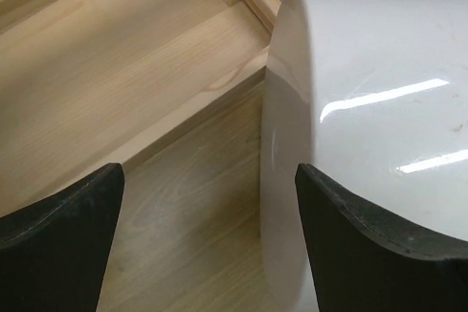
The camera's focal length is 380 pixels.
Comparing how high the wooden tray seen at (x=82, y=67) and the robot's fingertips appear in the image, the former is higher.
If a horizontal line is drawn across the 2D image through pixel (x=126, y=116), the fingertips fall below it.
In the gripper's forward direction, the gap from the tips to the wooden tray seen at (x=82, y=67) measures 246 millimeters.
